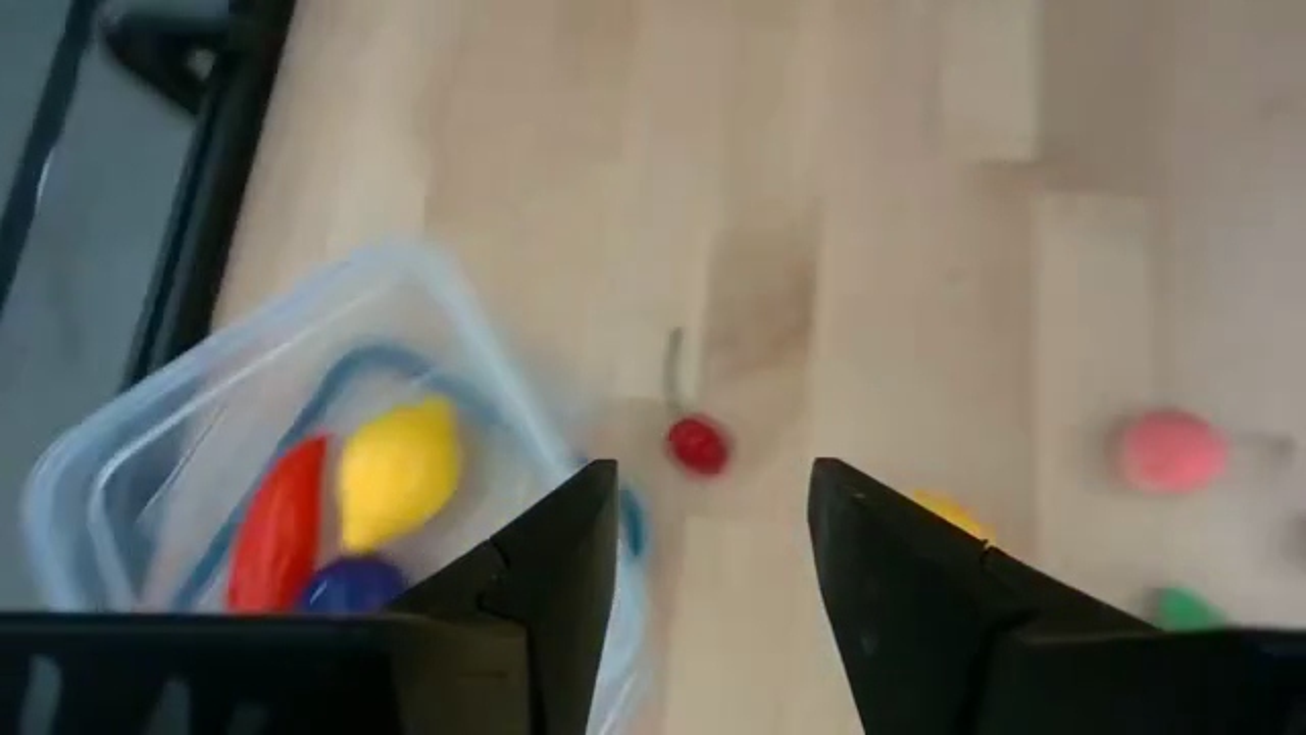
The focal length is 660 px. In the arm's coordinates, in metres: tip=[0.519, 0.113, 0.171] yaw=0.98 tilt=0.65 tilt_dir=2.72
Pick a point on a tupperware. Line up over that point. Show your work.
Tupperware: pixel (247, 442)
Going straight down, the gripper lands at: (739, 537)
Offset right in the image ≈ -0.211 m
Offset up in the image ≈ 0.042 m
Image right, in the arm's axes = (cos(yaw), sin(yaw)) = (cos(0.98), sin(0.98)) = (0.557, 0.830)
Image up, in the arm's axes = (-sin(yaw), cos(yaw)) = (-0.830, 0.557)
Move = offset right × image right + offset up × image up = -0.211 × (0.557, 0.830) + 0.042 × (-0.830, 0.557) = (-0.152, -0.152) m
Target = tip + move = (0.519, 0.113) + (-0.152, -0.152) = (0.367, -0.039) m
Distance to move = √((-0.152)² + (-0.152)²) = 0.215 m
Lined up to begin with (within 0.02 m)? 0.215 ≥ 0.02, so no
